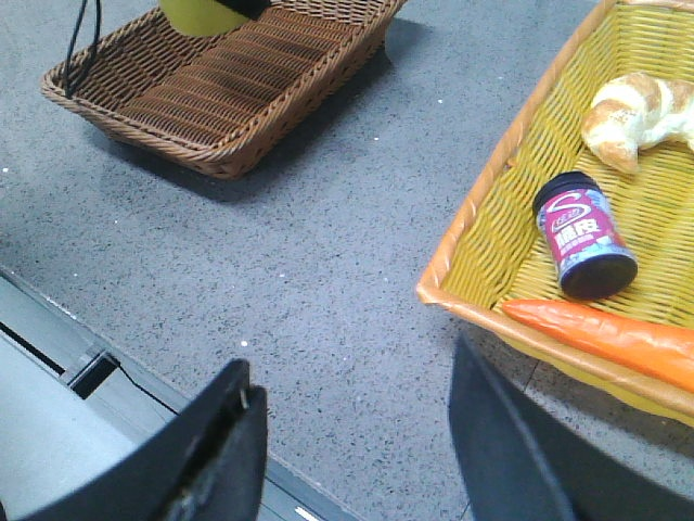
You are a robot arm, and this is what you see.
If the camera panned right, would the yellow basket near <492, 259>'s distance from the centre of the view grow?
No
If you covered the half of the photo that does show the part of the yellow basket near <492, 259>, which half would stay visible, left or right?
Left
